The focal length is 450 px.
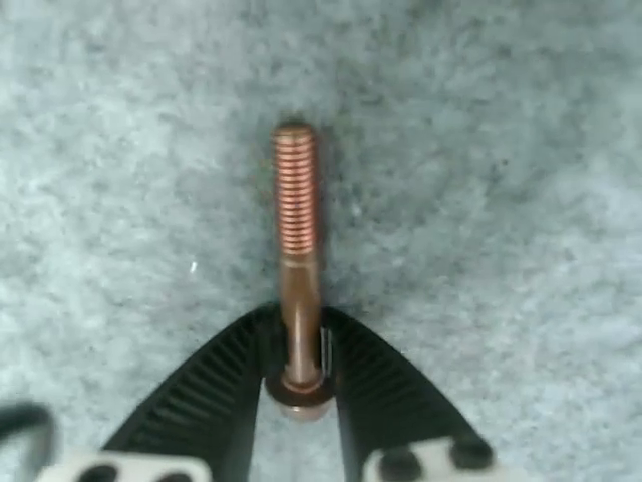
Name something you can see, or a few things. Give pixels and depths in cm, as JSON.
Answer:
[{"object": "copper bolt", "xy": [297, 201], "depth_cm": 9.4}]

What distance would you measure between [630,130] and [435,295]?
56mm

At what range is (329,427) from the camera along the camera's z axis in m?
0.14

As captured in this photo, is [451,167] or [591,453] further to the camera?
[591,453]

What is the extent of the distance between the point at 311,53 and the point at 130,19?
35 millimetres

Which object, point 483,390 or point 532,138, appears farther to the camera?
point 483,390

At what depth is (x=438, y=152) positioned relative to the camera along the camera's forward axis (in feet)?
0.32

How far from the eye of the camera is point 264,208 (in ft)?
0.35

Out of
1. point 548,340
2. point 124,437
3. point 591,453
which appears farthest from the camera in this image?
point 591,453

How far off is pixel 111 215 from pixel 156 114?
0.092 ft

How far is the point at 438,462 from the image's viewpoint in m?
0.07

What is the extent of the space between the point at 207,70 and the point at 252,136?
0.051 ft

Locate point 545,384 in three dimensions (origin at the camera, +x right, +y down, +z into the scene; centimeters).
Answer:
(6.6, 4.2, 13.2)

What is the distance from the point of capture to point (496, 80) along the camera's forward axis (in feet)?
0.30

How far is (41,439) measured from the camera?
0.15 metres

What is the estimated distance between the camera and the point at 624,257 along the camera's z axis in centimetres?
11.0

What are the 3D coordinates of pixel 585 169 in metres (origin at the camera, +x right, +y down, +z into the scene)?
(0.058, -0.016, 0.099)

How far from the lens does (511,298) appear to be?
117mm
